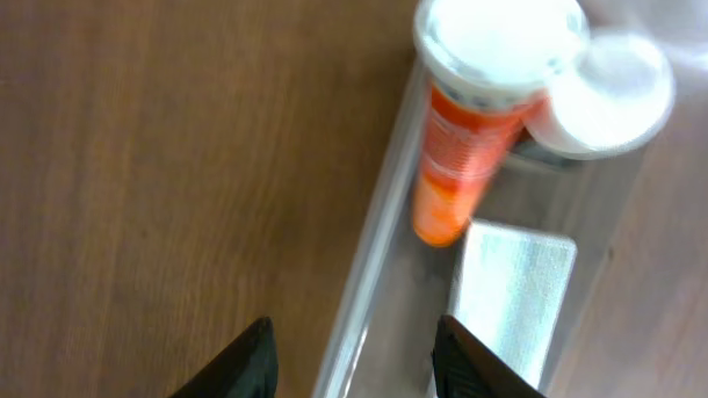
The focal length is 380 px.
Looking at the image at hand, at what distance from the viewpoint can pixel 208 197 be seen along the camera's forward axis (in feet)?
0.786

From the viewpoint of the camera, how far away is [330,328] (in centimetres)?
23.4

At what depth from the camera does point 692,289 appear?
196mm

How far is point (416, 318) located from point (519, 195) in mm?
93

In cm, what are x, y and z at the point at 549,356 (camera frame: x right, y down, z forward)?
(11.2, 9.1, 21.2)

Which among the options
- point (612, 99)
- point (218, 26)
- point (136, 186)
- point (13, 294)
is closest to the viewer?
point (612, 99)

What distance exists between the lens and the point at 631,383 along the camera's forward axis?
20.6cm

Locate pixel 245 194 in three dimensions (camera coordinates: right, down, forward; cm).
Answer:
(-6.7, -0.3, 23.5)

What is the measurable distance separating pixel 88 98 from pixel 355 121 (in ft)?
0.585

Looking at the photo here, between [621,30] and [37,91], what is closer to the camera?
[621,30]

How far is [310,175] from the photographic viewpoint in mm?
226

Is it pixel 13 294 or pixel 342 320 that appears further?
pixel 13 294

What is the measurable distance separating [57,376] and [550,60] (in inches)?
14.35

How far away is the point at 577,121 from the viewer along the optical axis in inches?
3.57

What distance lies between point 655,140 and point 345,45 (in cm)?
17.2

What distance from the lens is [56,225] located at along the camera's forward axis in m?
0.262

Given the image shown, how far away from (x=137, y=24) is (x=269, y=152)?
117mm

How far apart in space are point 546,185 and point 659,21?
9.6 centimetres

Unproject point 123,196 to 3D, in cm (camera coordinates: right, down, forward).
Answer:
(-15.3, -0.1, 25.0)

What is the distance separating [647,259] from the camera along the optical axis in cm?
19.8

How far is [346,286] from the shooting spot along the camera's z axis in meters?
0.229

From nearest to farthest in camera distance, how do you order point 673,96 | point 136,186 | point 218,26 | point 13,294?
point 673,96
point 218,26
point 136,186
point 13,294

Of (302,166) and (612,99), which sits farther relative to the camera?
(302,166)
